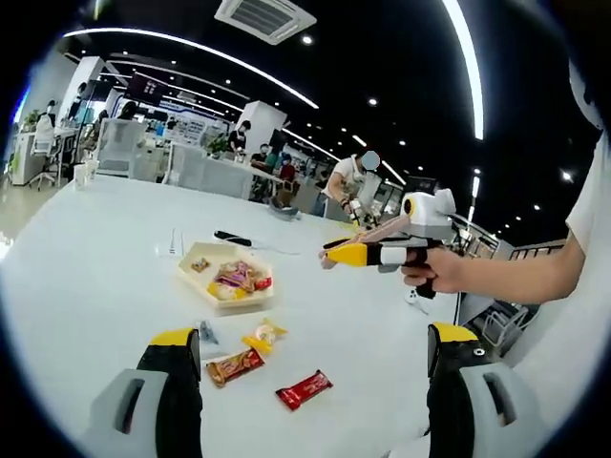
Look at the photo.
Input: the depth at the point at (187, 353)? Answer in millimeters. Tell me briefly.
Output: Approximately 68 mm.
Input: Along the viewing direction, how far away is the point at (219, 374)? Answer in millimeters. Answer in a sentence.
Output: The point at (219, 374) sits about 193 mm away.
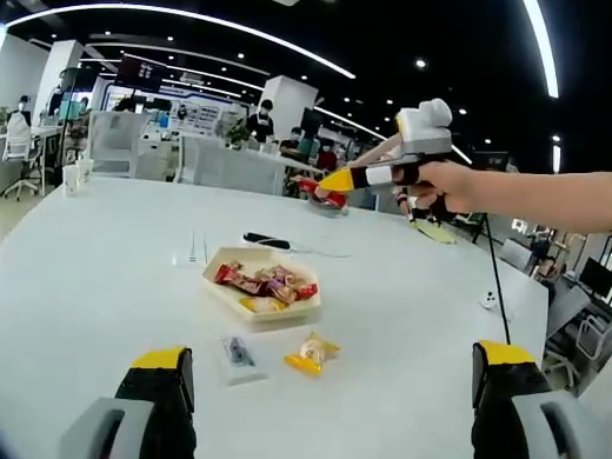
Input: the depth at the point at (305, 88)? Answer in millimeters. Tell me briefly.
Output: Approximately 5124 mm.
Input: Along the viewing direction, how far away is the point at (393, 320)? Answer in millimeters. Answer in a sentence.
Output: The point at (393, 320) sits about 443 mm away.
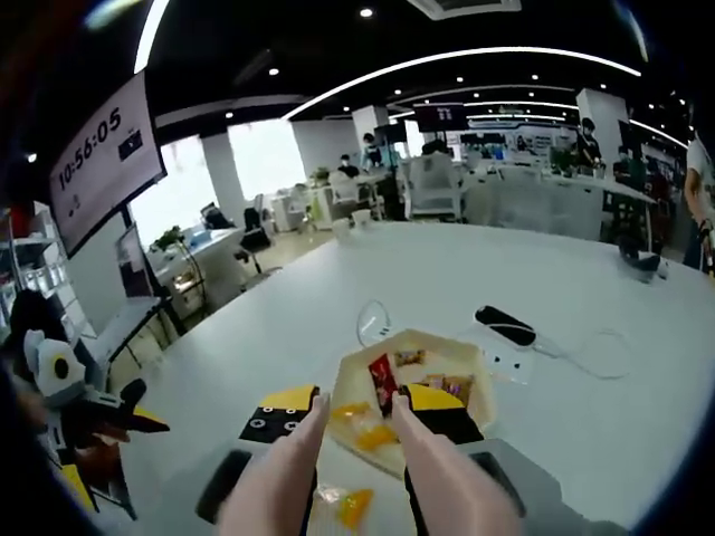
Input: the depth at the point at (255, 218)? Answer in millimeters. Tell me briefly.
Output: Approximately 2199 mm.
Input: Along the viewing direction, how far away is the point at (556, 265)? Answer in millimeters. Answer in a sentence.
Output: The point at (556, 265) sits about 448 mm away.
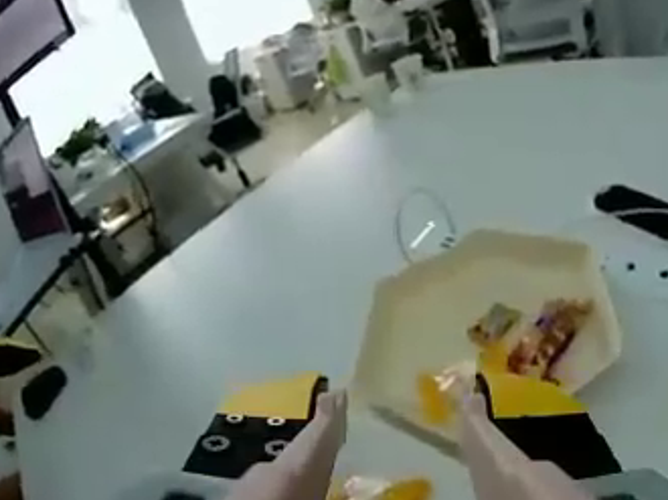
Input: the depth at the point at (171, 110)? Answer in millimeters. Tell me briefly.
Output: Approximately 4083 mm.
Input: Along the viewing direction, how far away is the point at (96, 146)? Answer in millimeters. Answer in a sentence.
Output: The point at (96, 146) sits about 2385 mm away.
